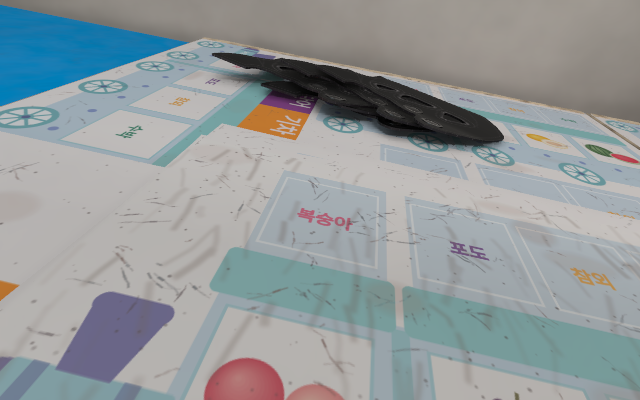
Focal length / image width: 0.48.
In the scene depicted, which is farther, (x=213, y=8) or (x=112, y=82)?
(x=213, y=8)

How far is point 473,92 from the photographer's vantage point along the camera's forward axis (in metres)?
0.519

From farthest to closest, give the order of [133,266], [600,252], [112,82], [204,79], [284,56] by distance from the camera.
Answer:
[284,56], [204,79], [112,82], [600,252], [133,266]

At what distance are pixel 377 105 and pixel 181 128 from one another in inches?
7.99

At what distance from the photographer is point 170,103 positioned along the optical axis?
0.310 meters

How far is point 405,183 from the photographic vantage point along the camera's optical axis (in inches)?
9.78

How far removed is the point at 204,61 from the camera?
43.7 cm

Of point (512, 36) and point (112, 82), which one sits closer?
point (112, 82)

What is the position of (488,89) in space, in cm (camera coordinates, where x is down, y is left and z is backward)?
(-24.3, -37.1, -70.1)

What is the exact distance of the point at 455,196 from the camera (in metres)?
0.244

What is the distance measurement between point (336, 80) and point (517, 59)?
1.615ft

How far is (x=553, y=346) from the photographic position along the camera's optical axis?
14.9cm

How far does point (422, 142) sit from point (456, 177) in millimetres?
65

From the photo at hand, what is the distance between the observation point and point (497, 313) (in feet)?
0.523

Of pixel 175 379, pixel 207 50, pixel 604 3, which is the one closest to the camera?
pixel 175 379

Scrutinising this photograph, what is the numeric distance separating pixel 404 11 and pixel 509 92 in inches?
11.40

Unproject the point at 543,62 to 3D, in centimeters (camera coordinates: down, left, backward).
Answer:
(-28.3, -46.0, -65.5)

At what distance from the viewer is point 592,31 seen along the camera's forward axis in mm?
613

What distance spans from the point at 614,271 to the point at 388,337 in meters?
0.167

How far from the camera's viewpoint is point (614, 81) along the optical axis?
25.74 inches

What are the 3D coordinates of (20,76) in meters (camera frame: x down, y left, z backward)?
(-0.133, 0.322, -0.342)

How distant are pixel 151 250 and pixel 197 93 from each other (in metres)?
0.234

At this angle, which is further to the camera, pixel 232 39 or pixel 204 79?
pixel 232 39
